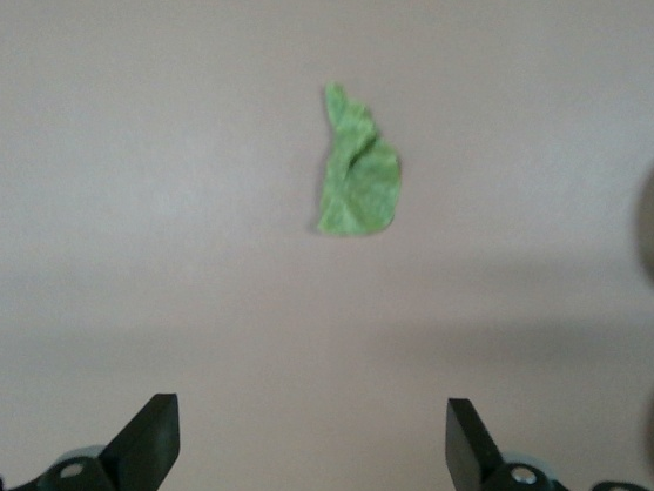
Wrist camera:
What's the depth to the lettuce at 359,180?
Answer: 45.1 cm
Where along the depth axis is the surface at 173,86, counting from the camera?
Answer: 46.5 cm
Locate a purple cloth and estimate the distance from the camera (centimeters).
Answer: I can't tell, because I don't see any purple cloth.
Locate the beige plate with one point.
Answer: I can't spot any beige plate.
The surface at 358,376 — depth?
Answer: 47.1 cm
